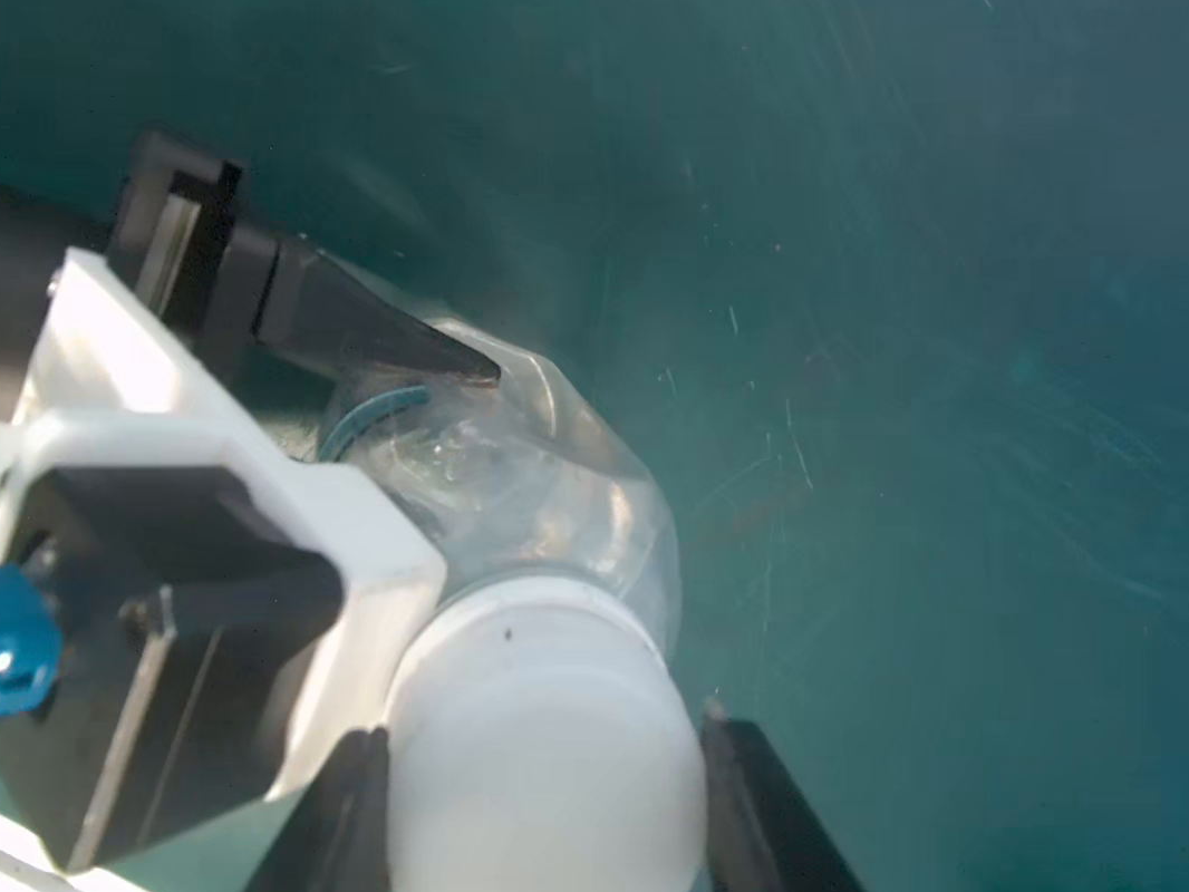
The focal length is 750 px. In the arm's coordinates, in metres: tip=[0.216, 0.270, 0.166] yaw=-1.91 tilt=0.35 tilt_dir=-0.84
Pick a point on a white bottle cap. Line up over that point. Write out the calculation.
White bottle cap: pixel (543, 835)
Spot straight below the gripper: (524, 777)
Error right in the picture ≈ 0.001 m
Error up in the picture ≈ -0.002 m
Picture right, in the arm's axes = (cos(yaw), sin(yaw)) = (cos(-1.91), sin(-1.91)) = (-0.333, -0.943)
Picture up, in the arm's axes = (-sin(yaw), cos(yaw)) = (0.943, -0.333)
Move = error right × picture right + error up × picture up = 0.001 × (-0.333, -0.943) + (-0.002) × (0.943, -0.333) = (-0.002, 0.000) m
Goal = tip + move = (0.216, 0.270) + (-0.002, 0.000) = (0.214, 0.270) m
Length of the move = √((-0.002)² + 0.000²) = 0.002 m
Lined up before the move (within 0.02 m)? 0.002 < 0.02, so yes
